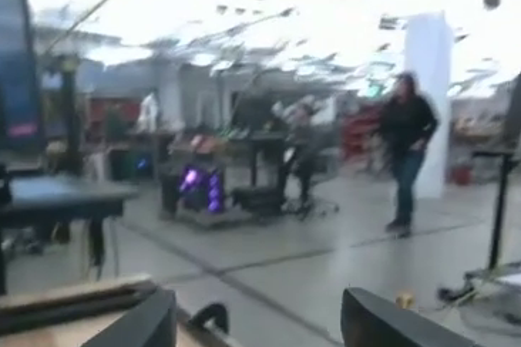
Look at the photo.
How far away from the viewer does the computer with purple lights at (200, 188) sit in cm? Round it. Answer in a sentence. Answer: Measured from the camera, the computer with purple lights at (200, 188) is 495cm away.
